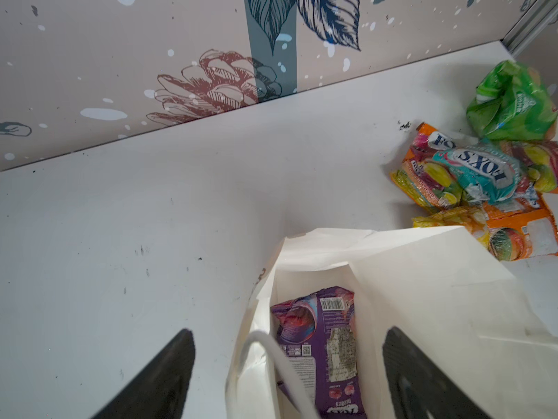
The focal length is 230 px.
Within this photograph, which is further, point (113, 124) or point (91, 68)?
point (113, 124)

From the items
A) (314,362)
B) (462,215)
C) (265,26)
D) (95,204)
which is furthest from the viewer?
(95,204)

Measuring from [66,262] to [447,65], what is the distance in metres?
0.840

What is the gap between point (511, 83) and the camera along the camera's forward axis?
38.1 centimetres

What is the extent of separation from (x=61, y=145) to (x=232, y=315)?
437 mm

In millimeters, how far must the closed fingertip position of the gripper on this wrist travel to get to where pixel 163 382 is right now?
43

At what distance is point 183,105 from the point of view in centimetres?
46.3

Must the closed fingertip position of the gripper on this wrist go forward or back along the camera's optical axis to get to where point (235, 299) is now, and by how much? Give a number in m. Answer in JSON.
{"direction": "forward", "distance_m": 0.284}

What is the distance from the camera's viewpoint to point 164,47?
368mm

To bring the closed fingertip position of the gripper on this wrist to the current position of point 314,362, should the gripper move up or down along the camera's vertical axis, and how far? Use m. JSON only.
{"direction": "down", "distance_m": 0.137}

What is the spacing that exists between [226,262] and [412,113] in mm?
465

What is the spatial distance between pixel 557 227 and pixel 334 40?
521 millimetres

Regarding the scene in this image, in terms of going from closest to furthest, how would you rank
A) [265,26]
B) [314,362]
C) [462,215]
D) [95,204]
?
1. [314,362]
2. [462,215]
3. [265,26]
4. [95,204]

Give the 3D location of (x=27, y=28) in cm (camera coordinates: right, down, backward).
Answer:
(-31.3, -21.0, -30.2)

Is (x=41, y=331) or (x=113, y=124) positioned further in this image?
(x=113, y=124)

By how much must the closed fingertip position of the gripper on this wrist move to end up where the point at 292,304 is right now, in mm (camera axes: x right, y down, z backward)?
(18, 79, -249)

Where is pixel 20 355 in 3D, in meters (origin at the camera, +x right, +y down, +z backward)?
(-0.374, 0.198, -0.362)

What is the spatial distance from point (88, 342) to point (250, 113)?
0.449m

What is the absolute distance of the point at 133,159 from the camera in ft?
1.494

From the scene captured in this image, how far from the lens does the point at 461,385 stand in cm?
17.3

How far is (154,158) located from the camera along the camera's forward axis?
45.6cm

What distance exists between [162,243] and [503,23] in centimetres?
86.3

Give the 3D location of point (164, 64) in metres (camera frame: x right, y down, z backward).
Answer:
(-0.187, -0.222, -0.388)

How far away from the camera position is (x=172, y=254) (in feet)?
1.319

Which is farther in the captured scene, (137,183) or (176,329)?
(137,183)

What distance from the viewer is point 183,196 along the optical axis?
0.433m

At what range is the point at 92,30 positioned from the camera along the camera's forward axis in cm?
32.2
